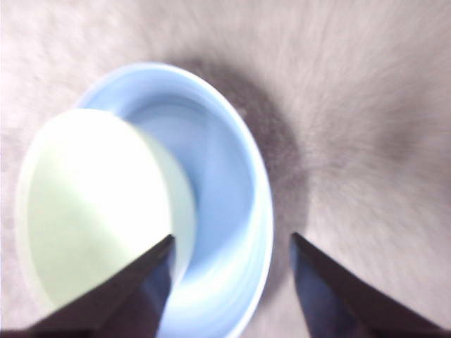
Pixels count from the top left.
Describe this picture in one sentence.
Two dark gripper fingers reach in from the bottom edge toward a light blue bowl with a pale, whitish cup-like object in it, on a brownish-grey surface.
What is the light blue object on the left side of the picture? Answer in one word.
Bowl
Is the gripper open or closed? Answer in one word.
Open
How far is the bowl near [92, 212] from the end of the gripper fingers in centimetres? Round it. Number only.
16
